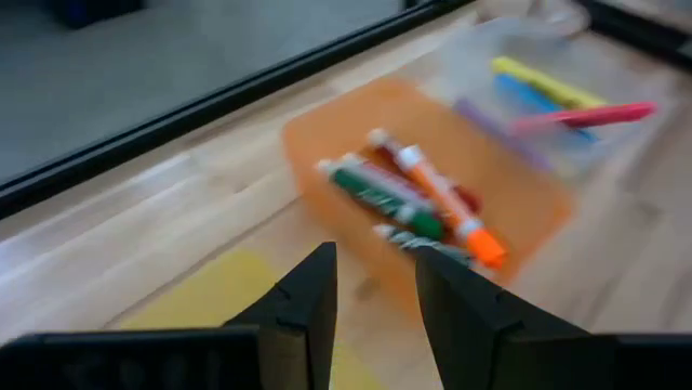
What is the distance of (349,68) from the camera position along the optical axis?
17.01 inches

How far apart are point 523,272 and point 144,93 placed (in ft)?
6.21

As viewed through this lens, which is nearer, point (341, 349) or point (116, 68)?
point (341, 349)

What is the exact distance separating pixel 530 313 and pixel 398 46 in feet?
1.52

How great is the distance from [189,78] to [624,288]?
193.8 centimetres

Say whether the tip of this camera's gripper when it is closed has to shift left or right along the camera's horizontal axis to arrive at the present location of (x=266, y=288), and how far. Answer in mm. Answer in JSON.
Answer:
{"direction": "left", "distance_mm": 71}

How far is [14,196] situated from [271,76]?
0.829 ft

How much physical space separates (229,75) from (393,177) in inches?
68.75

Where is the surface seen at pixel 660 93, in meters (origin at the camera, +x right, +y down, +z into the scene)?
(0.388, -0.130, 0.432)

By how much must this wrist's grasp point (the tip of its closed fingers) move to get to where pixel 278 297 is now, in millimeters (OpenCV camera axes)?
(-24, 1, -39)

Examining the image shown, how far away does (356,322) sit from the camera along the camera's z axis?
244 mm

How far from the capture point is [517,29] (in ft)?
1.33

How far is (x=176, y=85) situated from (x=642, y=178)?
1884 mm

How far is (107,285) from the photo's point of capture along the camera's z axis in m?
0.25

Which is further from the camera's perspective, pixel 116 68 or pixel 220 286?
pixel 116 68

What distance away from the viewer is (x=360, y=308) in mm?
250

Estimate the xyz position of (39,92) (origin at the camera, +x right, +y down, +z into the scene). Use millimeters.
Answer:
(-1487, -507, 1664)

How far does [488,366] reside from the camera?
0.210 ft

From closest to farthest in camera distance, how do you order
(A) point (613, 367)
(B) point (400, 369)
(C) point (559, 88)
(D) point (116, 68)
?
(A) point (613, 367)
(B) point (400, 369)
(C) point (559, 88)
(D) point (116, 68)

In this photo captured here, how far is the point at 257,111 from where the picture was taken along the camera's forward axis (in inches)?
14.80

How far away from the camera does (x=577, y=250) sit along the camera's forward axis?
0.29 metres

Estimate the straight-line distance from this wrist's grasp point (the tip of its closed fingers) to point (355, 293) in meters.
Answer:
0.16

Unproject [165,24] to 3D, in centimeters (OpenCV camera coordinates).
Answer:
(-110.0, -104.3, 208.3)

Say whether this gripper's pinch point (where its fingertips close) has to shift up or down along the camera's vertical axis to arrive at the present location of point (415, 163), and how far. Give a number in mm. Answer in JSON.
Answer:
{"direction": "up", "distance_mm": 48}

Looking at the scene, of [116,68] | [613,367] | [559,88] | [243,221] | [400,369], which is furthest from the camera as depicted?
[116,68]

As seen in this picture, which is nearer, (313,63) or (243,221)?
(243,221)

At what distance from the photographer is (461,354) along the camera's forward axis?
0.07m
